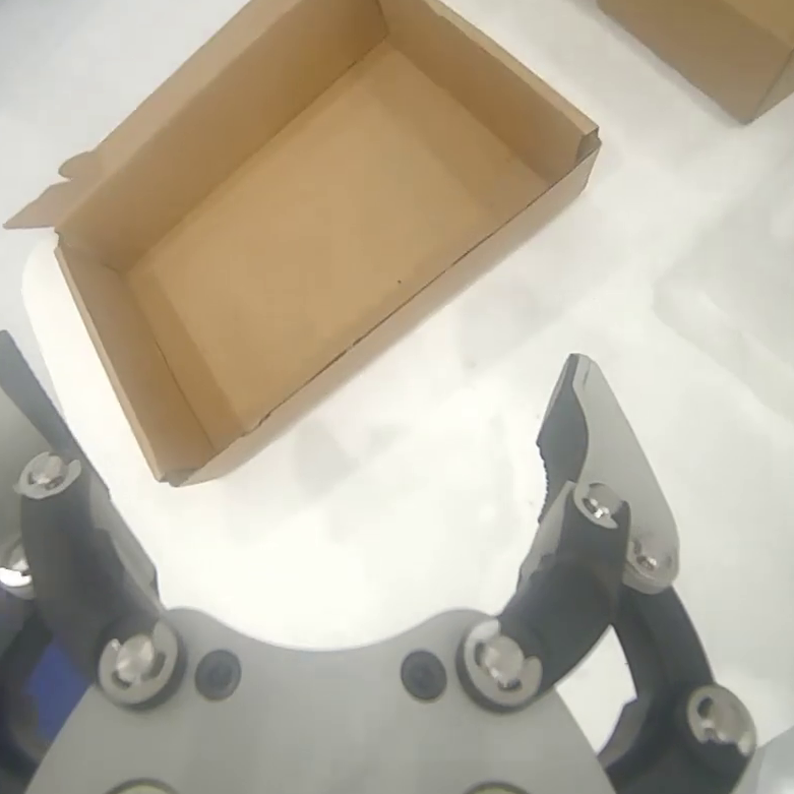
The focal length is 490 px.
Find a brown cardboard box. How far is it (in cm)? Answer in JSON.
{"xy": [350, 148], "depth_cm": 37.3}
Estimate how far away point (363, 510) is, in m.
0.313
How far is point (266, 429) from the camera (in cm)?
30.5
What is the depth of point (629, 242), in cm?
29.0
